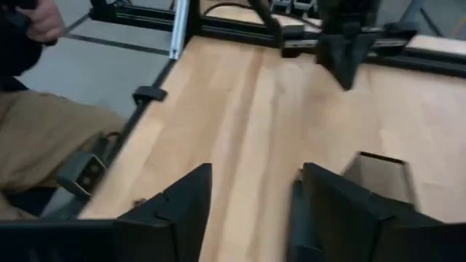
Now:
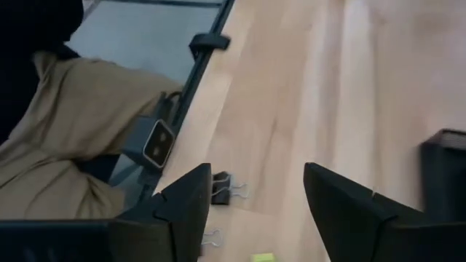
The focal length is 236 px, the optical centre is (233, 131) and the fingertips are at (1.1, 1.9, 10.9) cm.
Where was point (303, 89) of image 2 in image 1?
[217, 136]
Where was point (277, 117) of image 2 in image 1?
[194, 156]
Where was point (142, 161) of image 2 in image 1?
[73, 188]
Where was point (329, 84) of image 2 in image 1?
[237, 134]
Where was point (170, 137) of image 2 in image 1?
[101, 169]
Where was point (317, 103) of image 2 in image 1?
[226, 148]
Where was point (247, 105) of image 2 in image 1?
[173, 146]
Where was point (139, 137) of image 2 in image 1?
[73, 169]
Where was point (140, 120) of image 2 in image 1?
[77, 154]
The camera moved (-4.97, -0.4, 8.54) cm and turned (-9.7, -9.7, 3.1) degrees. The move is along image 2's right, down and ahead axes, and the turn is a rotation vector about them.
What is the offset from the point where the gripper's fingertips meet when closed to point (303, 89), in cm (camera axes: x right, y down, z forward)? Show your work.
Match in image 1: (217, 136)
Lens distortion: small
With the camera's turn undone = (217, 136) rotated by (9.7, 9.7, -3.1) degrees = (256, 95)
Parallax in x = 256 - 303 = -47 px
Pixels from centre = 256 - 233 = 23 px
Depth = (focal length · move right - pixels from centre · move ahead) / parallax = (236 · (-4.97) - 23 · 8.54) / (-47) = (-1172.92 - 196.42) / (-47) = -1369.34 / (-47) = 29.1 cm
Right of the camera = (x - centre x) · depth / focal length = (303 - 233) · 29.1 / 236 = 8.6 cm
Down from the camera = (y - centre y) · depth / focal length = (89 - 131) · 29.1 / 236 = -5.2 cm
Offset = (right, down, depth) - fingertips = (8.6, -5.2, 29.1) - (1.1, 1.9, 10.9) = (7.5, -7.1, 18.2) cm
Between the fingers? no
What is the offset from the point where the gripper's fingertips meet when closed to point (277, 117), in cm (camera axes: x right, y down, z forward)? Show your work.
Match in image 1: (194, 156)
Lens distortion: small
With the camera's turn undone = (194, 156) rotated by (9.7, 9.7, -3.1) degrees = (235, 117)
Parallax in x = 235 - 277 = -42 px
Pixels from centre = 235 - 233 = 2 px
Depth = (focal length · move right - pixels from centre · move ahead) / parallax = (236 · (-4.97) - 2 · 8.54) / (-42) = (-1172.92 - 17.08) / (-42) = -1190 / (-42) = 28.3 cm
Right of the camera = (x - centre x) · depth / focal length = (277 - 233) · 28.3 / 236 = 5.3 cm
Down from the camera = (y - centre y) · depth / focal length = (117 - 131) · 28.3 / 236 = -1.7 cm
Offset = (right, down, depth) - fingertips = (5.3, -1.7, 28.3) - (1.1, 1.9, 10.9) = (4.2, -3.6, 17.4) cm
Between the fingers? no
